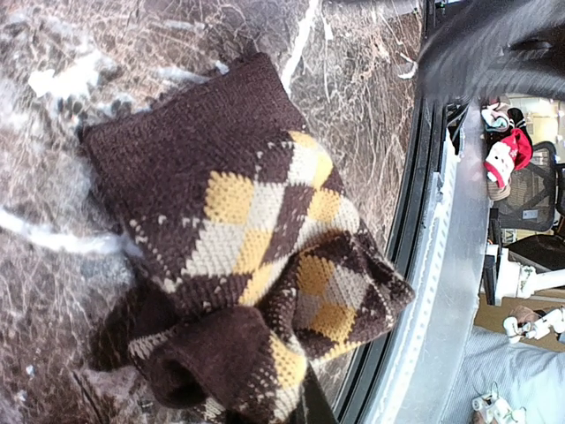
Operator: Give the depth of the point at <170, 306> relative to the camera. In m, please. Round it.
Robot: 0.07 m
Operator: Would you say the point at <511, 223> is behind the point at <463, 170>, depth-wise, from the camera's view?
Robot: yes
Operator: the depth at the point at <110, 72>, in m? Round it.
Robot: 0.06 m
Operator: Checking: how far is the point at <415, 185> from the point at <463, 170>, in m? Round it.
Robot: 0.18 m
